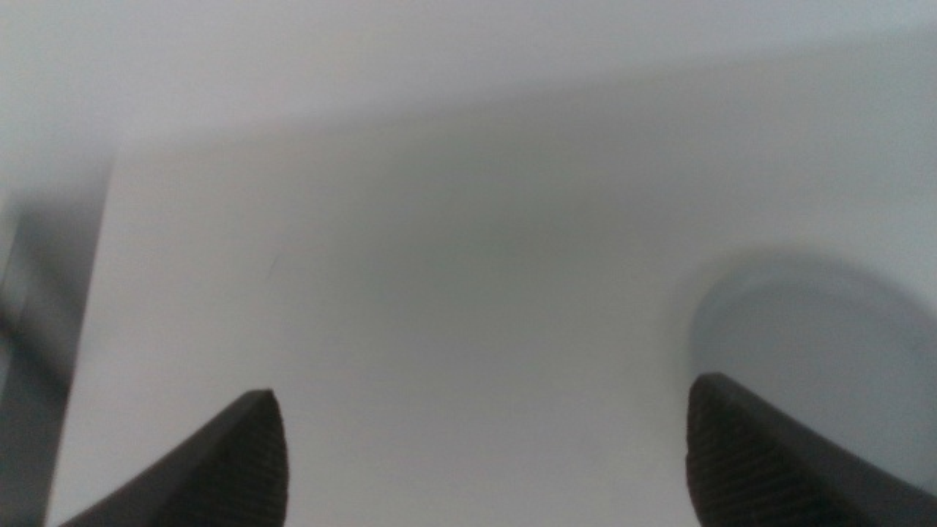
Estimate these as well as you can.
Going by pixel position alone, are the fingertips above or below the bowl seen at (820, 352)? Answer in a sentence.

In the image, the fingertips are below the bowl seen at (820, 352).

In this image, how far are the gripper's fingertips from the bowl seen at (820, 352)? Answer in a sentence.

The gap is 42.8 cm.

